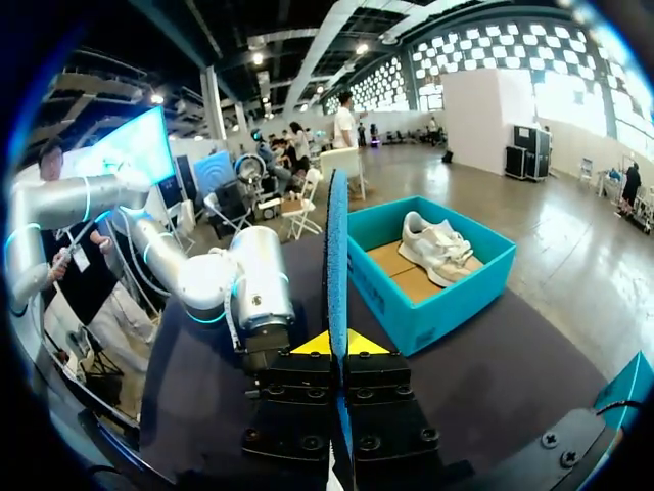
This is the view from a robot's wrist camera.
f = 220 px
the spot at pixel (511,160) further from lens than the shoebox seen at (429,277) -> yes
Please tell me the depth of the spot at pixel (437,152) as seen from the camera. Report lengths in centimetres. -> about 583.4 centimetres
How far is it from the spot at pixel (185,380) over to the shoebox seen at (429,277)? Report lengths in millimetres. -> about 647 millimetres
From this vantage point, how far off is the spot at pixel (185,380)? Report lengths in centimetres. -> about 33.1 centimetres
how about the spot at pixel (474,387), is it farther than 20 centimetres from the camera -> yes
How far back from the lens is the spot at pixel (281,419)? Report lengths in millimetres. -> about 54 millimetres
